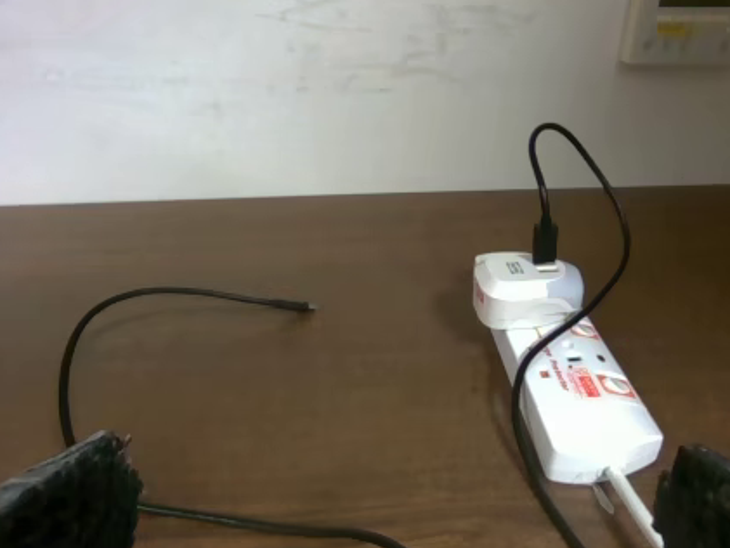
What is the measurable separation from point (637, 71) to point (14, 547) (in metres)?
0.650

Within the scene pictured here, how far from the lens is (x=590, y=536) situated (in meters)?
0.268

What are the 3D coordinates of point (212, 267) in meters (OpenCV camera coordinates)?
(-0.131, -0.005, 0.496)

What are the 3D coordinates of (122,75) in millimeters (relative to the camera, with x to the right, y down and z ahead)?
(-234, -193, 554)

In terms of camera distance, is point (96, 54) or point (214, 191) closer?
point (96, 54)

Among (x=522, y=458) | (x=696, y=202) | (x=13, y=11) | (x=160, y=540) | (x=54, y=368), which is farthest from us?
(x=696, y=202)

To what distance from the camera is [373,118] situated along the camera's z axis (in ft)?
1.928

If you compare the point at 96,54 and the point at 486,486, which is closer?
the point at 486,486

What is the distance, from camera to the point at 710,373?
36.5cm

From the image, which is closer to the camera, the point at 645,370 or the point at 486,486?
the point at 486,486

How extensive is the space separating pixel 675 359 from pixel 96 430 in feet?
1.227

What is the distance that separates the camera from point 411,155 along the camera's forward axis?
0.610m

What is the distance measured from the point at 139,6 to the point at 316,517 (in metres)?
0.475

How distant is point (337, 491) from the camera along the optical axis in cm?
29.5

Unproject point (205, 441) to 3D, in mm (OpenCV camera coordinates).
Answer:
(-90, 95, 327)

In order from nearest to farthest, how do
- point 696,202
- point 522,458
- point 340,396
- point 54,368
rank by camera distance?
point 522,458, point 340,396, point 54,368, point 696,202

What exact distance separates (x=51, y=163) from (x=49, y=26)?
136 millimetres

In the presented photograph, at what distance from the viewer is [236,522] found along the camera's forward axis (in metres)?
0.281

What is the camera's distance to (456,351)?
0.390 metres

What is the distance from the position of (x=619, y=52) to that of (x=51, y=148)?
0.592 m

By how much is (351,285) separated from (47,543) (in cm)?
39.2

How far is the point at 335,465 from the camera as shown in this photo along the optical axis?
310mm

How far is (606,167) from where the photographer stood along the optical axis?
629mm
